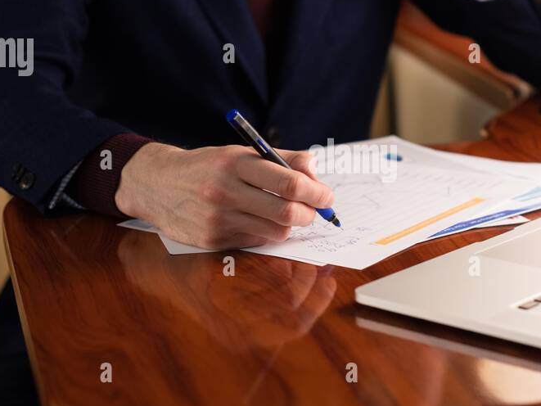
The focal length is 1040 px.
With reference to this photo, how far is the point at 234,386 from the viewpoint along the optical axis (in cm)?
60

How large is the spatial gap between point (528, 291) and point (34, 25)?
2.20 ft

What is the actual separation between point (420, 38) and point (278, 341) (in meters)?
1.10

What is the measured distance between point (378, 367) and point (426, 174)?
0.41 meters

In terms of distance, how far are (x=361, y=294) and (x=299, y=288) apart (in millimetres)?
60

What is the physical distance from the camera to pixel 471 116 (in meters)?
1.56

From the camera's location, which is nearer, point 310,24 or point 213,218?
point 213,218

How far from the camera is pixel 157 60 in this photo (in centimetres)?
127

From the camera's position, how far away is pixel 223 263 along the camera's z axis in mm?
795

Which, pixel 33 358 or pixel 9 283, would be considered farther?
pixel 9 283

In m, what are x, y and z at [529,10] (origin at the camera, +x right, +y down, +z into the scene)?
(0.33, -0.24, 1.30)

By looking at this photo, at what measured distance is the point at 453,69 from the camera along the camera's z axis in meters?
1.59

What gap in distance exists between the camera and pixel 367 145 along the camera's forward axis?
109 centimetres

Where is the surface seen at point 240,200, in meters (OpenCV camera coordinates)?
(-0.02, 0.00, 0.81)

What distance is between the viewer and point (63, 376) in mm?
621

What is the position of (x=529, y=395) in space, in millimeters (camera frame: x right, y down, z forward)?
(142, 106, 566)

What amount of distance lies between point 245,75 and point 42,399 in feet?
2.30

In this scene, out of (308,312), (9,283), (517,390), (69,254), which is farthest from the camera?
(9,283)

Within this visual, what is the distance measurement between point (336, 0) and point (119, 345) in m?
0.78

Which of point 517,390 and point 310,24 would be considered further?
point 310,24

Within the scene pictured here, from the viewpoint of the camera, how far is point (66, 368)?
632 mm

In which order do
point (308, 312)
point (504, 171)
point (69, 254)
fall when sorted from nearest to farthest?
point (308, 312), point (69, 254), point (504, 171)

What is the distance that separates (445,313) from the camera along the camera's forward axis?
0.65 meters
